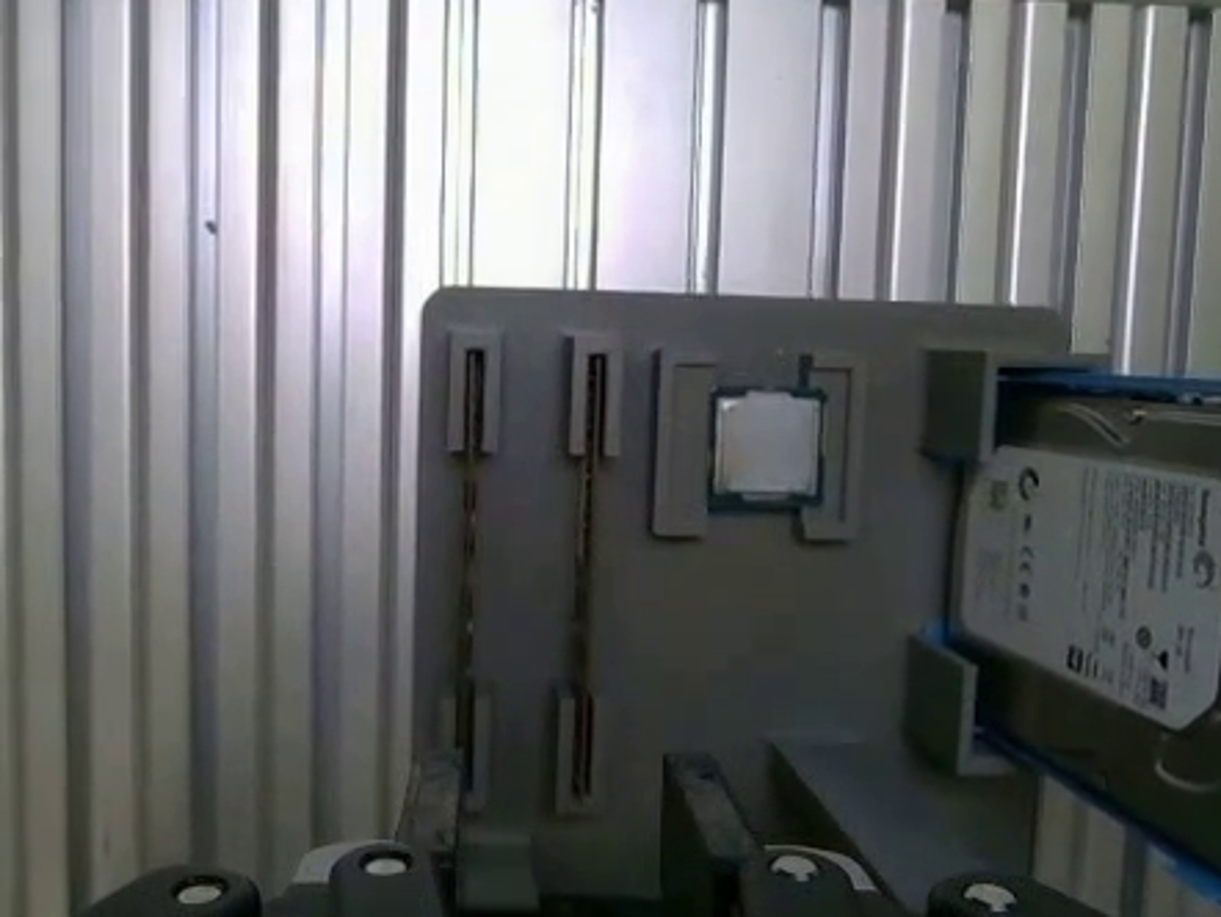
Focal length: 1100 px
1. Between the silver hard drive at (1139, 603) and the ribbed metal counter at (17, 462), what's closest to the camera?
The silver hard drive sits closer.
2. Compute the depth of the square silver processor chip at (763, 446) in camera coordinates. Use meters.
Maybe 0.334m.
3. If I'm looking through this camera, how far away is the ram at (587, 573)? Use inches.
The camera is 13.5in from the ram at (587, 573).
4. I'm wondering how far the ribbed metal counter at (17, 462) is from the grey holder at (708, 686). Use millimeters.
Around 231mm.
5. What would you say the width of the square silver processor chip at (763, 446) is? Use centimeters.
I'd estimate 3.3cm.
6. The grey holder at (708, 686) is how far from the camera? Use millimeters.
Looks like 351mm.
